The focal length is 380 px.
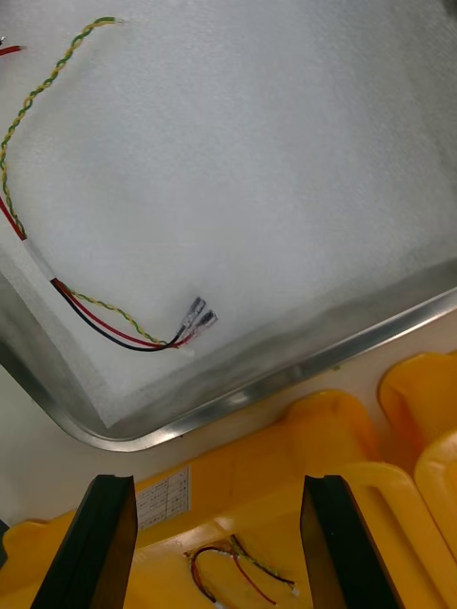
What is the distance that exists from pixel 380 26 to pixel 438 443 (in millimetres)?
177

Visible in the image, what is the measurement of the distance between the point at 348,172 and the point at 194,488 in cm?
19.2

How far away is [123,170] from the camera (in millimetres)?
178

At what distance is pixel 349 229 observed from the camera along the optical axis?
18.4cm

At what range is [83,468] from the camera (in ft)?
0.873

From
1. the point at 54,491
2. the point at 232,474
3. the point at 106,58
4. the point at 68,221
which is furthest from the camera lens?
the point at 54,491

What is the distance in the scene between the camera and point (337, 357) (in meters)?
0.185

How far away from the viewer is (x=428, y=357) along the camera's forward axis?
0.216 metres

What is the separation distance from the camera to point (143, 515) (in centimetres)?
23.0

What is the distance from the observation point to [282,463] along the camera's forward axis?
20.0 cm

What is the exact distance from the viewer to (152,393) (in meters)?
0.218

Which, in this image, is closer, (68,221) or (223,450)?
(68,221)

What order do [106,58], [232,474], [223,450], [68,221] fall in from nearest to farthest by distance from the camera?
[106,58] < [68,221] < [232,474] < [223,450]

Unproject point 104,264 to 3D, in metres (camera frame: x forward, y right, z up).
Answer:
(0.196, -0.061, 0.021)

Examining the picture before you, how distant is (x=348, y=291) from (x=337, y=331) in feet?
0.073

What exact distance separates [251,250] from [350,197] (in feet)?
0.175

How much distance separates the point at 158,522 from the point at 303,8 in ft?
0.844

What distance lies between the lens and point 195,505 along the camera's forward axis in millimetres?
203

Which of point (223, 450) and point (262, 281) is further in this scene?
point (223, 450)

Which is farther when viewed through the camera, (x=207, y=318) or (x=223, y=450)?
(x=223, y=450)

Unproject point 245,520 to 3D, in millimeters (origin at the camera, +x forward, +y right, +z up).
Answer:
(183, 12, -106)

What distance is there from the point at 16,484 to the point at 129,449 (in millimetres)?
127

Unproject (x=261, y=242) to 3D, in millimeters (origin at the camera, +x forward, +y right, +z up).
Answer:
(188, 20, 31)
